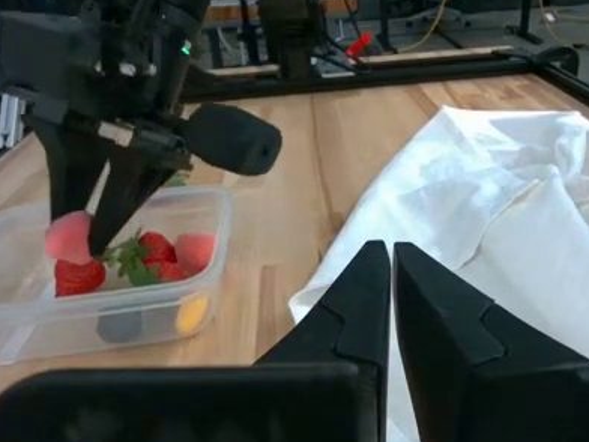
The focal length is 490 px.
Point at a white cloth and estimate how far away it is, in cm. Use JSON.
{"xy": [486, 193], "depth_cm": 38.9}
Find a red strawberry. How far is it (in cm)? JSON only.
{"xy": [78, 278], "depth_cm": 30.4}
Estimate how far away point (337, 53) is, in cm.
78.1
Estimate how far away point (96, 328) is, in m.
0.281
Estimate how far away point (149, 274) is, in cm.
31.4
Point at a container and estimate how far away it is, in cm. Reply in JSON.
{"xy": [65, 325], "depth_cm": 27.5}
